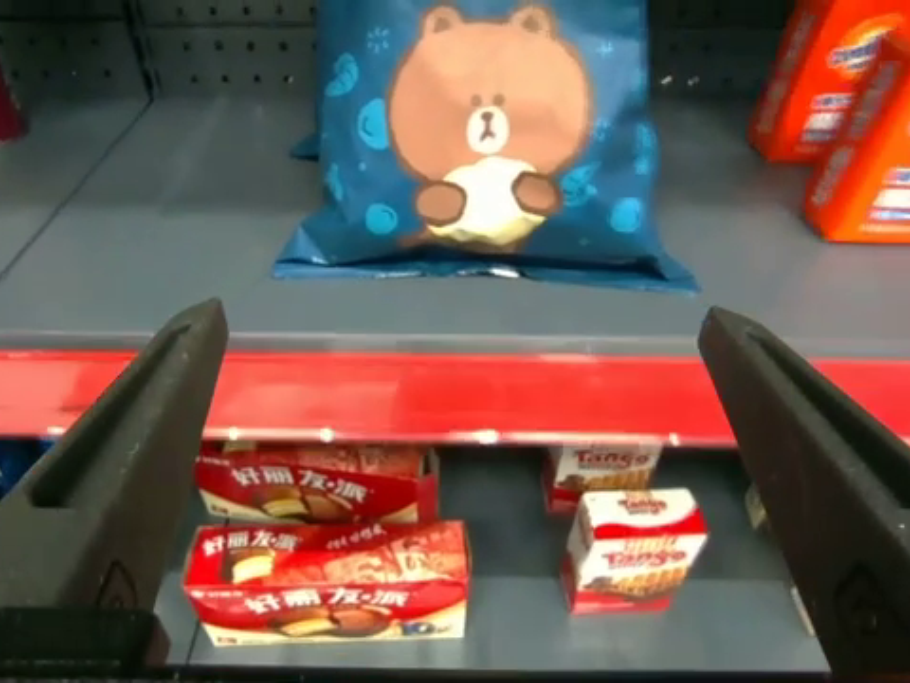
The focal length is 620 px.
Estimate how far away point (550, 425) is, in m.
0.292
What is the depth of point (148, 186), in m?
0.395
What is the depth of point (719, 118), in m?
0.468
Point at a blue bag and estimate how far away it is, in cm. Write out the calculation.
Location: (482, 131)
Edges: (320, 133), (657, 145)
Size in the image = √((657 - 320)² + (145 - 133)²) = 337 px
Actual size ≈ 15.8 cm
Depth = focal length · actual size / size in the image = 620 · 15.8 / 337 = 29.1 cm
